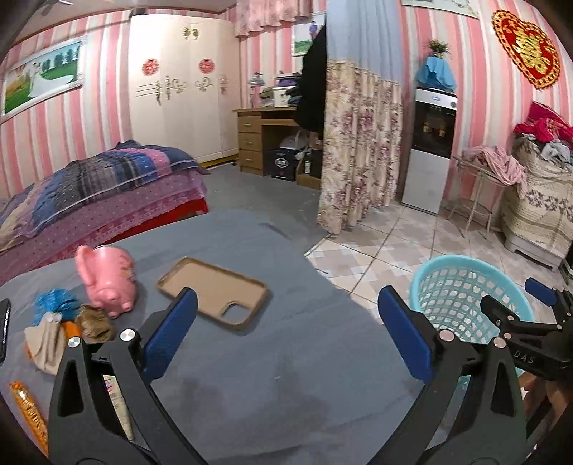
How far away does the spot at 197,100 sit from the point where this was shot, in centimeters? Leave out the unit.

224.2

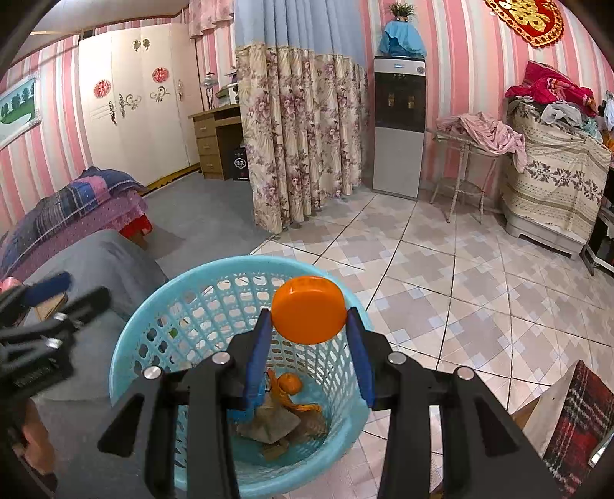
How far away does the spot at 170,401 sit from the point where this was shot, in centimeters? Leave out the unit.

5.7

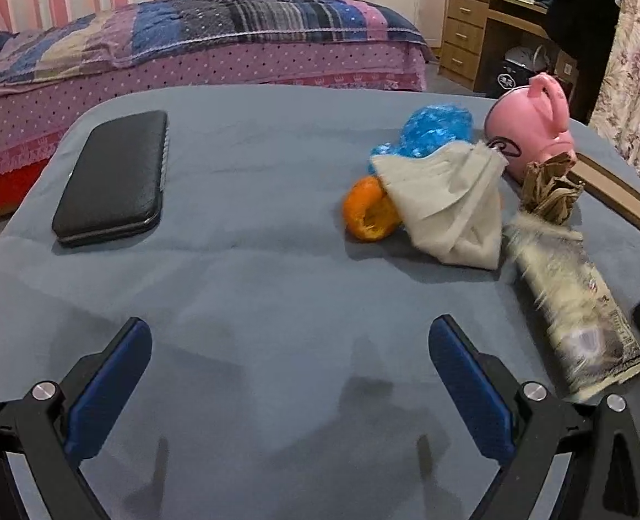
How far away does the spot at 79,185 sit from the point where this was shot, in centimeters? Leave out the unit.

19.8

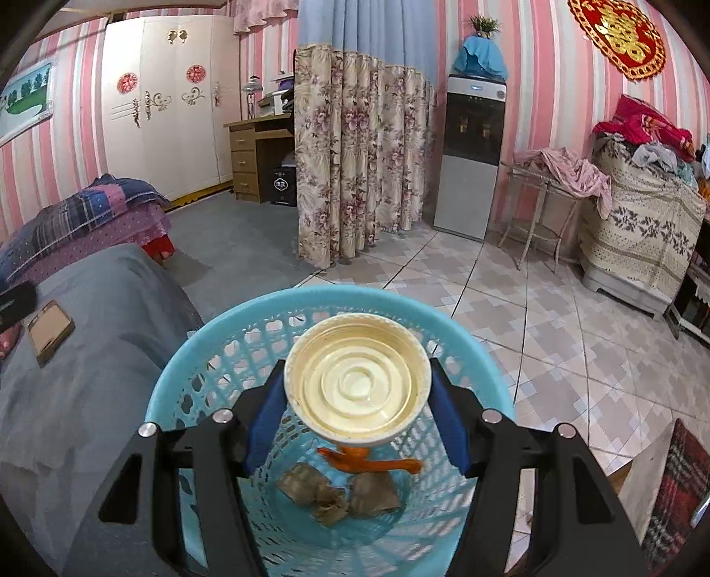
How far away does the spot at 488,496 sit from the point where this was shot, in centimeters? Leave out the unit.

4.3

